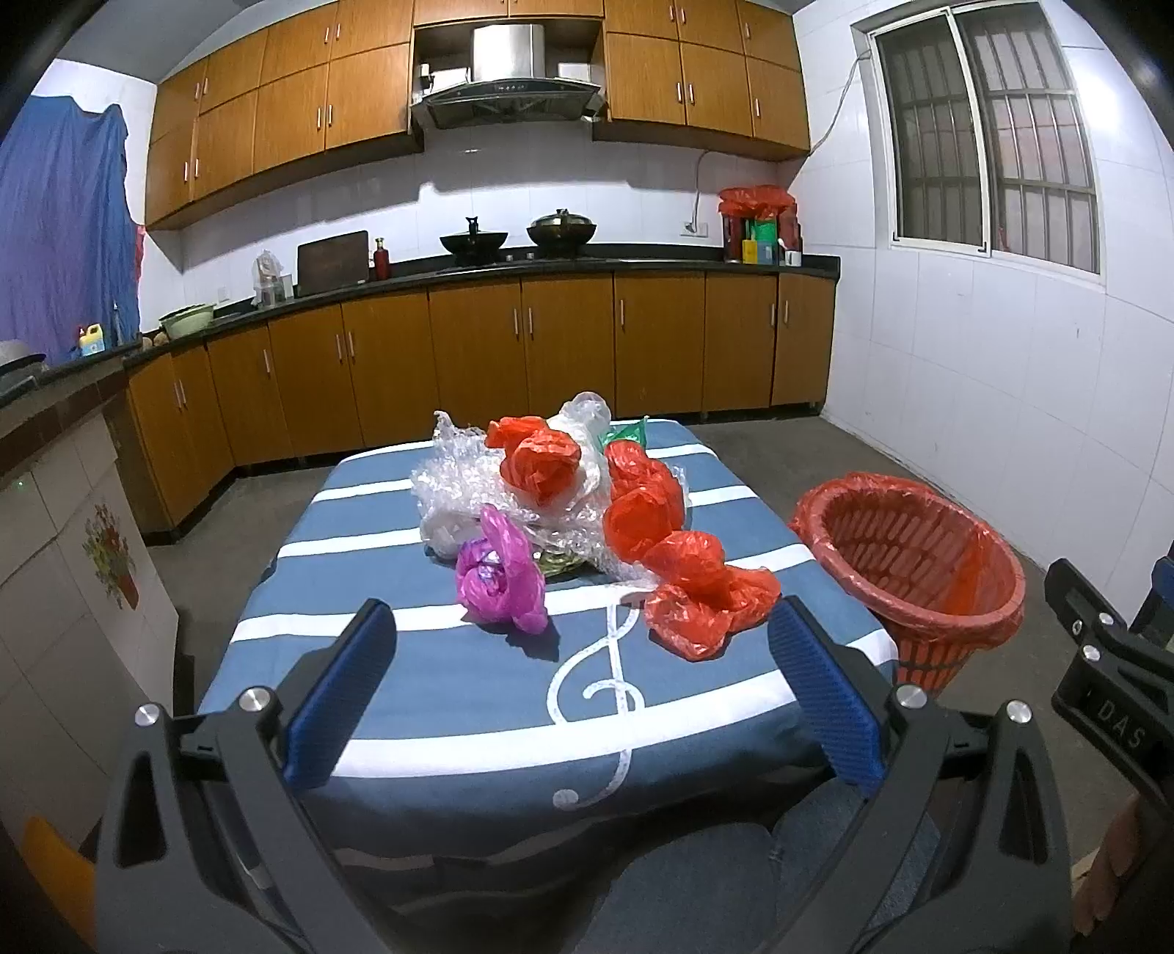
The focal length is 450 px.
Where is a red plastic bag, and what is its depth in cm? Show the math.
Pixel: (540, 465)
Opposite edges: (508, 484), (551, 428)
Apparent size = sqrt((551 - 508)^2 + (484 - 428)^2) = 71 px
Actual size ≈ 6.0 cm
Distance = focal length * actual size / apparent size = 450 * 6.0 / 71 = 38.0 cm
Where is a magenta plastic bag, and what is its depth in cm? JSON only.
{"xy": [511, 594], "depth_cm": 29.3}
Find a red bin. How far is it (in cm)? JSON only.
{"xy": [939, 577], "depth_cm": 44.2}
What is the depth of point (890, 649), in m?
0.27
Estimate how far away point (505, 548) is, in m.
0.30
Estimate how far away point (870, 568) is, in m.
0.51
